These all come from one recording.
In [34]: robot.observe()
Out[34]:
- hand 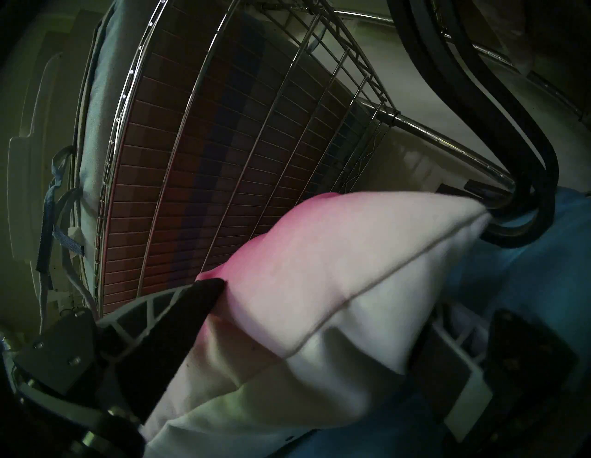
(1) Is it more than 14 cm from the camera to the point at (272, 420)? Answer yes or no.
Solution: No
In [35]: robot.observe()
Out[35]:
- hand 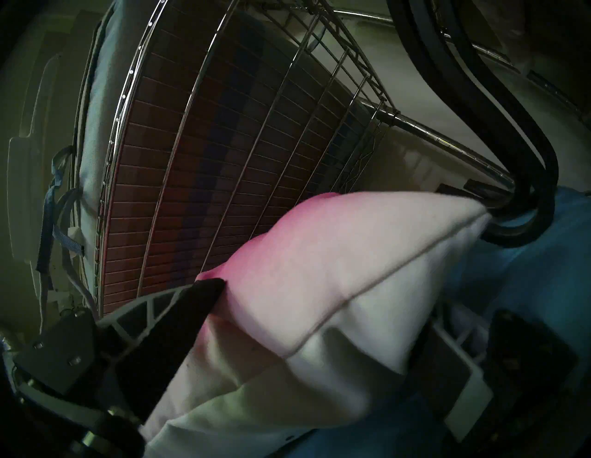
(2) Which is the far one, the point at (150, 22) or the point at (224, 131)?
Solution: The point at (224, 131)
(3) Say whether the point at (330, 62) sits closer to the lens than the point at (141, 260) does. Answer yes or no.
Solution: No
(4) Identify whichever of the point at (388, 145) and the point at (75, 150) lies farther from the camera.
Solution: The point at (388, 145)
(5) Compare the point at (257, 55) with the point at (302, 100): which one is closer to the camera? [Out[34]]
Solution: The point at (257, 55)
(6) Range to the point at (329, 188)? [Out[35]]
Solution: 49.5 cm
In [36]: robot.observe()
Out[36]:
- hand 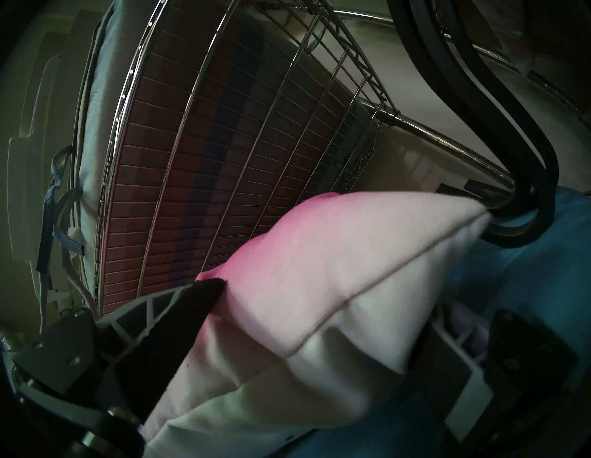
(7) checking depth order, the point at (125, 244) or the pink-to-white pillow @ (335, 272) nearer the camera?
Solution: The pink-to-white pillow @ (335, 272)
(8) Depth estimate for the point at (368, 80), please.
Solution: 35.2 cm
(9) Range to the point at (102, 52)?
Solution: 15.5 cm
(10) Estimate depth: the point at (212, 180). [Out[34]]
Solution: 26.8 cm
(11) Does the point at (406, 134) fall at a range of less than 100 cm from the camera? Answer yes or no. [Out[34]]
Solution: Yes
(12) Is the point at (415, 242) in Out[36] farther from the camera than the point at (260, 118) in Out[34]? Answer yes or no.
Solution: No
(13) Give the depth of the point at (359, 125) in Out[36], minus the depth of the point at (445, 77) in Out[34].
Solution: 32.2 cm
